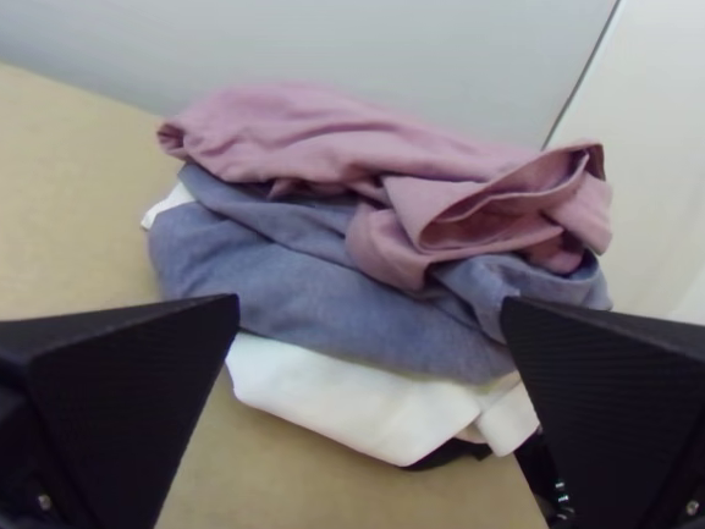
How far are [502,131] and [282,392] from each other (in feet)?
2.064

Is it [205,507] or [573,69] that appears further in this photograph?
[573,69]

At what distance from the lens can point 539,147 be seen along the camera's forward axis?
2.305 ft

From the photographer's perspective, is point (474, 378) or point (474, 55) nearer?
point (474, 378)

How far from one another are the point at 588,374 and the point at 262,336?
17.3 centimetres

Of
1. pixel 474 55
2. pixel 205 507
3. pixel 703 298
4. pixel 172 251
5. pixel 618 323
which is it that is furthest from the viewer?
pixel 703 298

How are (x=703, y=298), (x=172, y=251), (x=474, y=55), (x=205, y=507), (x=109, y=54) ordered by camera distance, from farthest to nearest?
(x=703, y=298) → (x=474, y=55) → (x=109, y=54) → (x=172, y=251) → (x=205, y=507)

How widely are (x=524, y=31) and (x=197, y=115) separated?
56.1 centimetres

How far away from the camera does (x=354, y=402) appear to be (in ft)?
0.651

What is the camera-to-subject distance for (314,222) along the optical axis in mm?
224

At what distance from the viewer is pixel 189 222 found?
0.252 meters

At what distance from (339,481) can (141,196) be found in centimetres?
28.1

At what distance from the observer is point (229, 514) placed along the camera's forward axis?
166 millimetres

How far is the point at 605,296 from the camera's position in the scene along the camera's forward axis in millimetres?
188

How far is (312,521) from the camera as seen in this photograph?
7.12 inches

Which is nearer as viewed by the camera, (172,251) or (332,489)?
(332,489)

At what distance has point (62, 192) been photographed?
28.2cm

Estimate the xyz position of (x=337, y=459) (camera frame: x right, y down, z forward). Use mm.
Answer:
(-9, 111, 219)

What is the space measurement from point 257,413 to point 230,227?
11.0 cm

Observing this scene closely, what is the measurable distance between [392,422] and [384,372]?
2.8 centimetres

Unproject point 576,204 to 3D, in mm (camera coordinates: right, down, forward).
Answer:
(108, -26, 181)

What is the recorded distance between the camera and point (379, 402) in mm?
198

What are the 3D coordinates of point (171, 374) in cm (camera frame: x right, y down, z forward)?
(-3.5, 2.3, 7.6)
